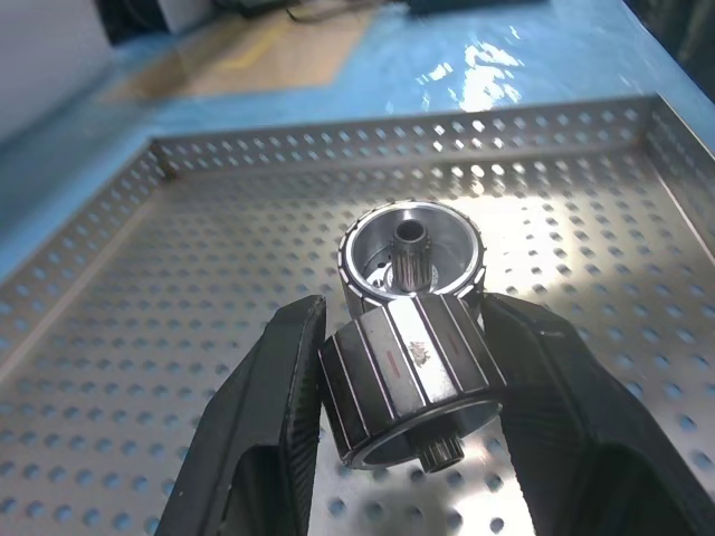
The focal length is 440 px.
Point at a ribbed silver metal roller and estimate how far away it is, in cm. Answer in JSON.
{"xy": [413, 380], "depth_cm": 7.6}
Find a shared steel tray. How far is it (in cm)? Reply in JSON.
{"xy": [130, 317], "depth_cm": 26.3}
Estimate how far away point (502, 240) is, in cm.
25.5
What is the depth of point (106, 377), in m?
0.230
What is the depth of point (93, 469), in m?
0.191
